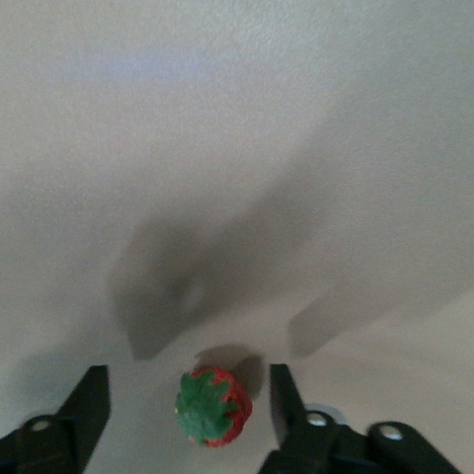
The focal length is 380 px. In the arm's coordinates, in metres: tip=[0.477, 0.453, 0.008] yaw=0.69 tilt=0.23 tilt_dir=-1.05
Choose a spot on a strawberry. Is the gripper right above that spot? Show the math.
Strawberry: at (213, 405)
Spot straight below the gripper: (189, 377)
Offset right in the image ≈ 0.011 m
Offset up in the image ≈ 0.001 m
Image right, in the arm's axes = (cos(yaw), sin(yaw)) = (cos(0.69), sin(0.69)) = (0.771, 0.637)
Image up, in the arm's axes = (-sin(yaw), cos(yaw)) = (-0.637, 0.771)
Move = offset right * image right + offset up * image up = 0.011 * (0.771, 0.637) + 0.001 * (-0.637, 0.771) = (0.008, 0.008) m
Goal = tip + move = (0.477, 0.453) + (0.008, 0.008) = (0.485, 0.461) m
Length of the move = sqrt(0.008^2 + 0.008^2) = 0.011 m
Lined up (within 0.02 m)? 0.011 < 0.02, so yes
